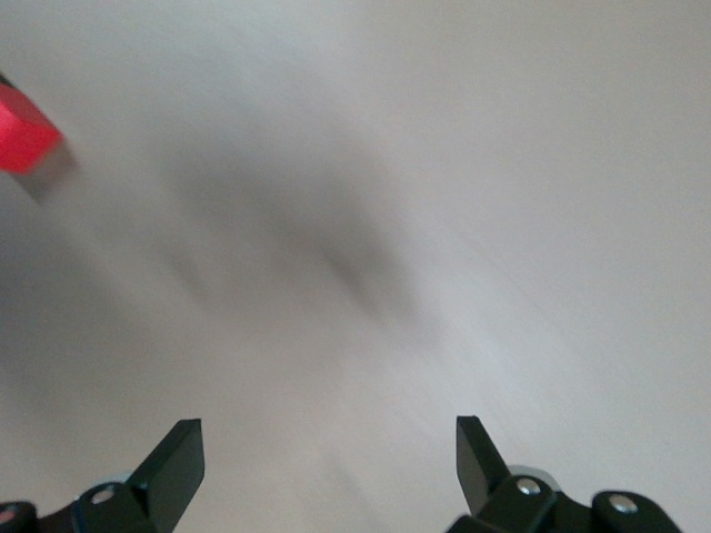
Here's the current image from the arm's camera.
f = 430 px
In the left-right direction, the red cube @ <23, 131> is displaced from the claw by 178 millimetres to the left.
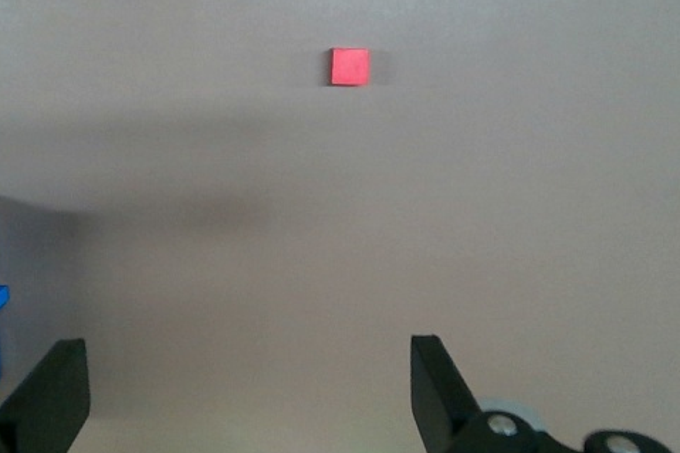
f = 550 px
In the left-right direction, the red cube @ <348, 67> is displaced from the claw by 77 millimetres to the right.
